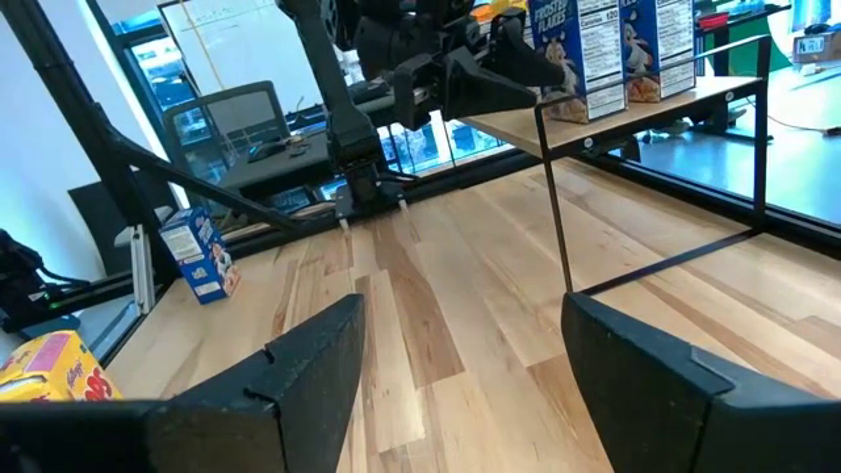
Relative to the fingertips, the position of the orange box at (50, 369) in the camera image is lower.
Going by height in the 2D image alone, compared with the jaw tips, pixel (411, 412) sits lower.
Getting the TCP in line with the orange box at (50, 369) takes 0.259 meters left and 0.122 meters down.
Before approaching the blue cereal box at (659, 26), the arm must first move 0.175 meters right and 0.095 meters up.
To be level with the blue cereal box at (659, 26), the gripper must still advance 0.287 meters.
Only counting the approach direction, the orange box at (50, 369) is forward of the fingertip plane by 0.131 meters.
